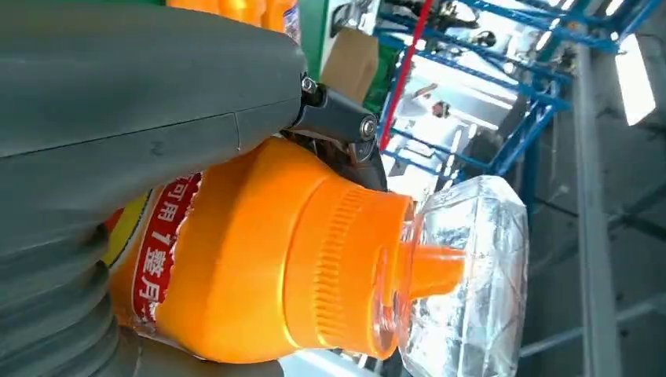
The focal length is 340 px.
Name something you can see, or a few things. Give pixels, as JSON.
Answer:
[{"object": "bottle", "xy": [260, 268]}]

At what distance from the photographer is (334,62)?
0.882 metres

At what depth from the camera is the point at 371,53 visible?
0.902 meters
